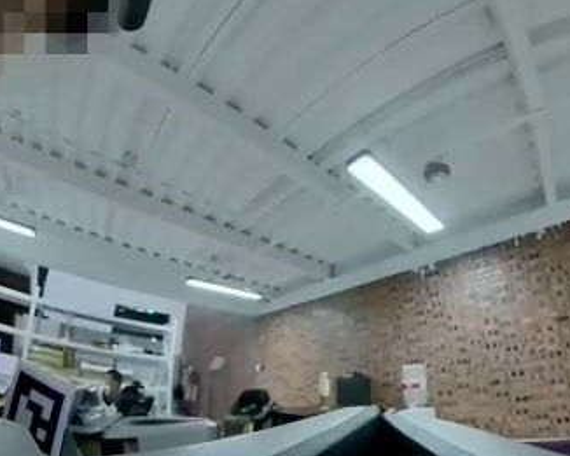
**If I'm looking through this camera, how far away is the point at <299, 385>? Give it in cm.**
467.1 cm

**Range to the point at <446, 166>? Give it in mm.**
1884 mm

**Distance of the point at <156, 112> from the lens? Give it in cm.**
255.4 cm

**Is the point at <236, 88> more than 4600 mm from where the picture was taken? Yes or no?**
no

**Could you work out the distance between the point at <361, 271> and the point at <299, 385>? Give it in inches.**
101.7 in

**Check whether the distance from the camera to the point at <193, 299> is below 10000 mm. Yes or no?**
yes

